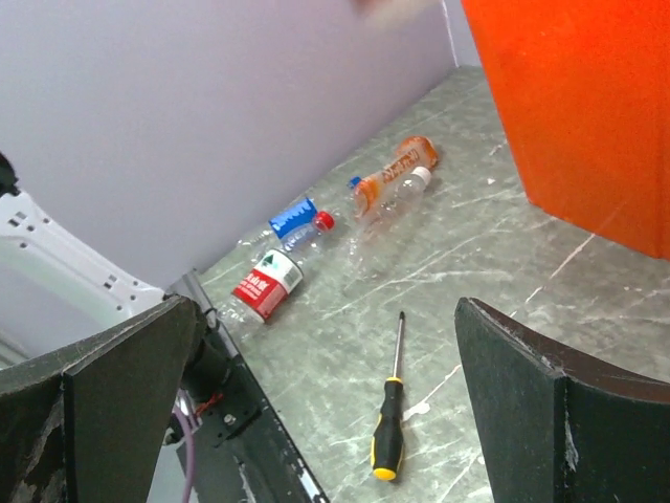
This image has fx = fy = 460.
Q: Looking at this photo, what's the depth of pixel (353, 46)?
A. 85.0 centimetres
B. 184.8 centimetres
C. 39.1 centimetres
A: A
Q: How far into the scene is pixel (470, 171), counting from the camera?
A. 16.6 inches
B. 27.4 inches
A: B
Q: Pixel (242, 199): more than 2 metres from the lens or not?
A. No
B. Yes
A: A
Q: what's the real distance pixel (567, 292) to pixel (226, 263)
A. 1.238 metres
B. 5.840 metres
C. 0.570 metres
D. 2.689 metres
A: C
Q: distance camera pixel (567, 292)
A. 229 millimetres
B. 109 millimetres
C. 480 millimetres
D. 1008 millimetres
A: C
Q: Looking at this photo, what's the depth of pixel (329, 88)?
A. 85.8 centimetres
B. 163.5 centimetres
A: A
